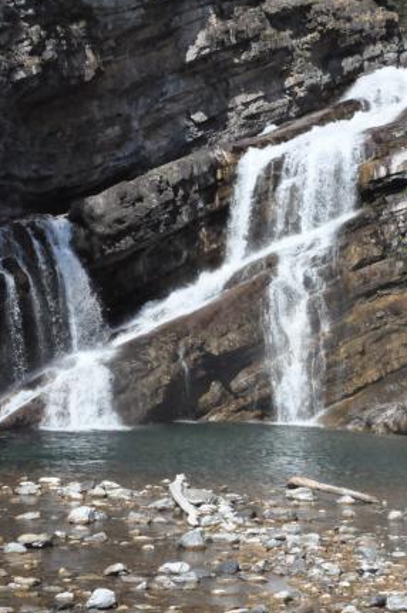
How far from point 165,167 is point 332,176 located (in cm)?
637

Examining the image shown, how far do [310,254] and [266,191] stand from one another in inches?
166

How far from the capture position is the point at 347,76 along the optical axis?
4246cm

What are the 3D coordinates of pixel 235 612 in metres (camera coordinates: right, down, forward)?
(0.36, 3.45, 10.01)

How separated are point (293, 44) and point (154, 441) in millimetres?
23114

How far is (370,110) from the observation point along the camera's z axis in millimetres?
39301

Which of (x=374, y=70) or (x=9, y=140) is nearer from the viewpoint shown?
(x=9, y=140)

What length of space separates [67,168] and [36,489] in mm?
20565

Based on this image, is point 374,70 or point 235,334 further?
point 374,70

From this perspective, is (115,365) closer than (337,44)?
Yes

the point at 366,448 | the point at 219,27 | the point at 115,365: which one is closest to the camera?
the point at 366,448

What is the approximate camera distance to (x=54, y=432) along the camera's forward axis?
26.7 metres

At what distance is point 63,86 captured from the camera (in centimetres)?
3311

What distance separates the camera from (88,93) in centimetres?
3473

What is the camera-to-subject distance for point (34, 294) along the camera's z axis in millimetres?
31481

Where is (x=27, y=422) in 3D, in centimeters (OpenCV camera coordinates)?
(-557, 367, 2783)

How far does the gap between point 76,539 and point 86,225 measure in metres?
20.4

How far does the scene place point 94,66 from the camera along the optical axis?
111 ft

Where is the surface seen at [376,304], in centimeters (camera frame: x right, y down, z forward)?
(566, -7, 2861)

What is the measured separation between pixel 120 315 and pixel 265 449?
12341mm

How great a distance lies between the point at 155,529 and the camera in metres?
13.9

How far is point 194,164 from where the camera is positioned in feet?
110

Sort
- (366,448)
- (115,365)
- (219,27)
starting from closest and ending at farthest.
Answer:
1. (366,448)
2. (115,365)
3. (219,27)
